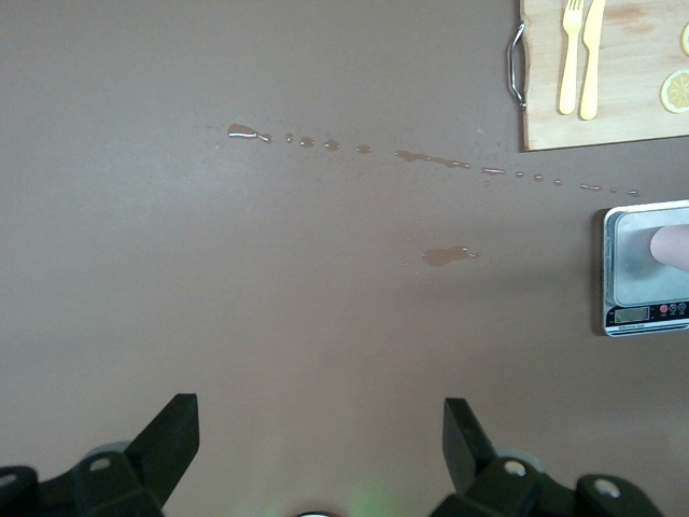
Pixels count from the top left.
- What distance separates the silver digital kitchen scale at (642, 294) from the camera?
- 622 mm
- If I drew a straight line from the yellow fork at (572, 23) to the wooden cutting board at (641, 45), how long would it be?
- 106 mm
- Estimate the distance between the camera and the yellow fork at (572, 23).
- 571 mm
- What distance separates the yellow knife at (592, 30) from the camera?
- 574 mm
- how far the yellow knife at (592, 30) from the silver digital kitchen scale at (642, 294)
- 387 mm
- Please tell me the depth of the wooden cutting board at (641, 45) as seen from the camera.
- 582 mm
